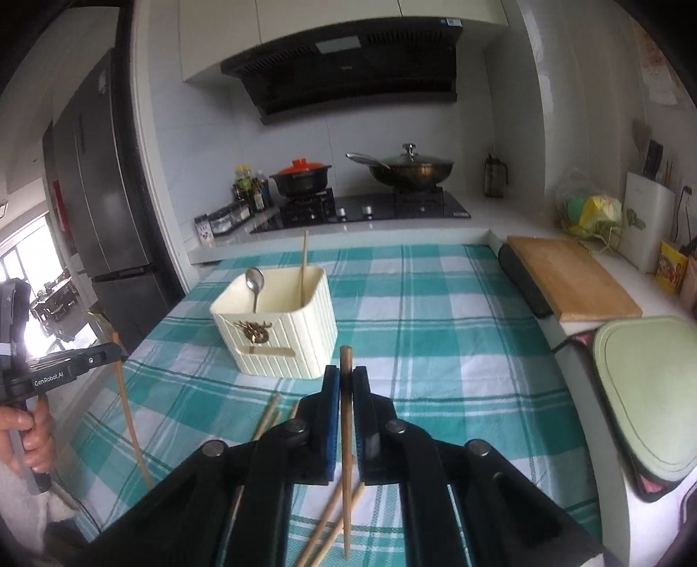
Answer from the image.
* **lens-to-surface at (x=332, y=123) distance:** 106.0 centimeters
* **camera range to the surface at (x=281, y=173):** 93.0 centimeters
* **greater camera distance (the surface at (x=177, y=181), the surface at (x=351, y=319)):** the surface at (x=177, y=181)
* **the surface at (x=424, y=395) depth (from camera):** 33.7 centimeters
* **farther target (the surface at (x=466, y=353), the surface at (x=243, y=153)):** the surface at (x=243, y=153)
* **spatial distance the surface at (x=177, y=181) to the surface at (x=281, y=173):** 41.4 centimeters
